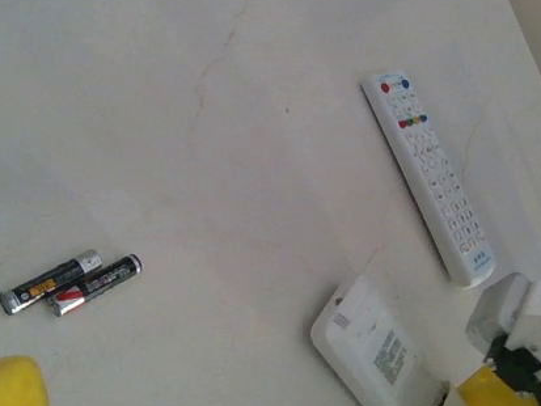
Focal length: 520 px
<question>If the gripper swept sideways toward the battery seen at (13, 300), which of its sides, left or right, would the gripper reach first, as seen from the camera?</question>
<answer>right</answer>
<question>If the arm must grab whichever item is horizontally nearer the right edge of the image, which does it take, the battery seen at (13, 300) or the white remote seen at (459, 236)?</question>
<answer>the white remote</answer>
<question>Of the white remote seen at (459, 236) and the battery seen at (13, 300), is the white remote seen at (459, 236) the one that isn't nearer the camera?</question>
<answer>yes</answer>
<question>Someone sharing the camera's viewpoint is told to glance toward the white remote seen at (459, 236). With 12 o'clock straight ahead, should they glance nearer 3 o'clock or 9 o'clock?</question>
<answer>3 o'clock</answer>
